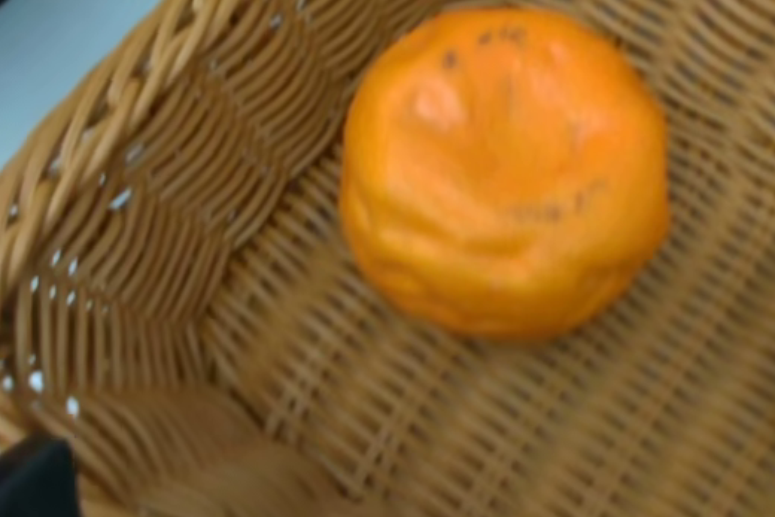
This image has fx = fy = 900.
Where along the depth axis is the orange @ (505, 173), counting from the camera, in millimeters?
169 mm from the camera.
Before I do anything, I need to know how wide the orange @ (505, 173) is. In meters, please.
About 0.064 m across.
